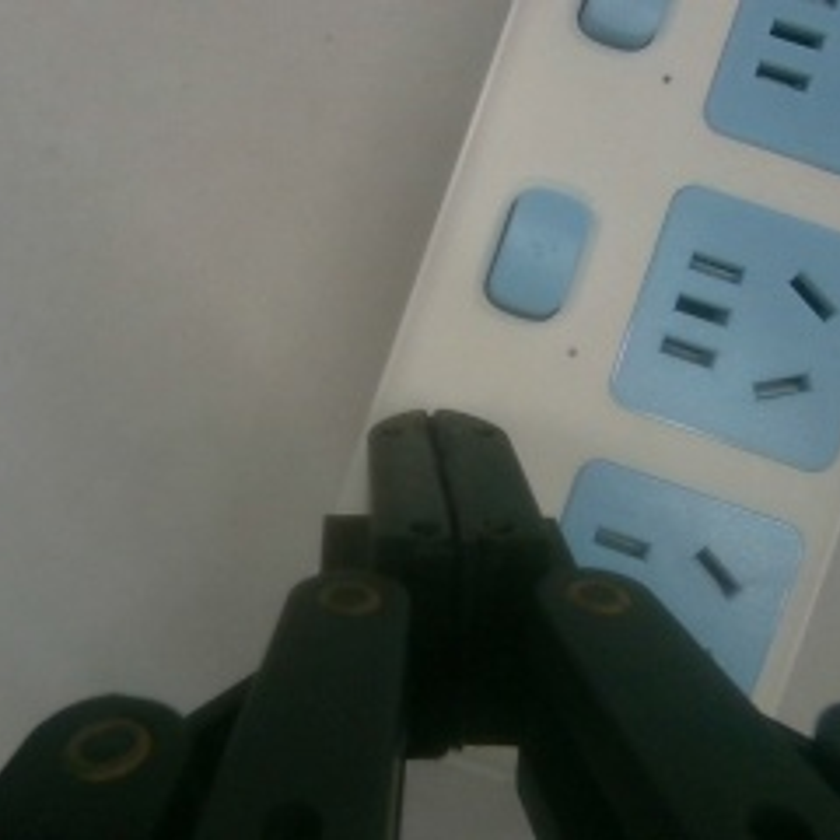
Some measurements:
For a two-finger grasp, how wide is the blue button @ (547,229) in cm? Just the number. 1.1
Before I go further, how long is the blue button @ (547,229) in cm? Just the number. 1.8
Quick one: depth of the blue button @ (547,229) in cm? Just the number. 10.8
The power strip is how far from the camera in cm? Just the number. 10.9
